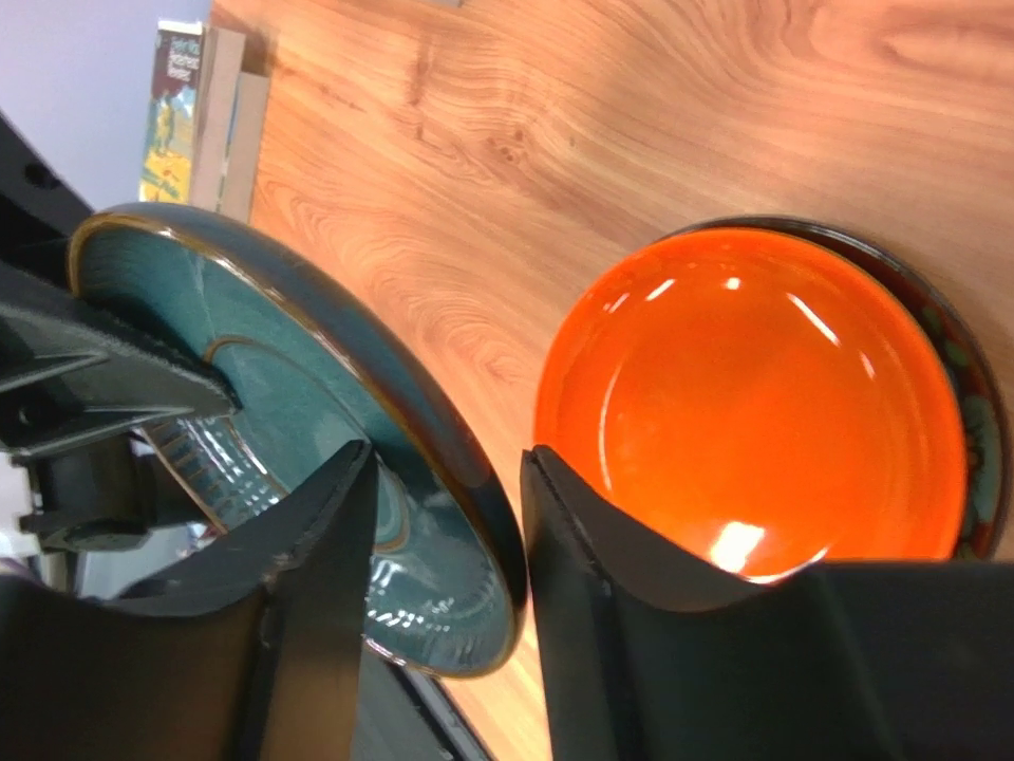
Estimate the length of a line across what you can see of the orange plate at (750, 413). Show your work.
True size ≈ 14.2 cm
Opposite edges: (580, 300), (962, 515)
Size in pixels = √((962 − 580)² + (515 − 300)²) = 438 px
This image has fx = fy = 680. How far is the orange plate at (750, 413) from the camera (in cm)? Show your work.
Depth = focal length × true size ÷ size in pixels = 680 × 14.2 ÷ 438 = 22.0 cm
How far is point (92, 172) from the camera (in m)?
0.694
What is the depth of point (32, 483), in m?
0.462
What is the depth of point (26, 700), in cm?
3.6
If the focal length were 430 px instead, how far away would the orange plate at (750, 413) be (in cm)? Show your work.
Depth = focal length × true size ÷ size in pixels = 430 × 14.2 ÷ 438 = 13.9 cm
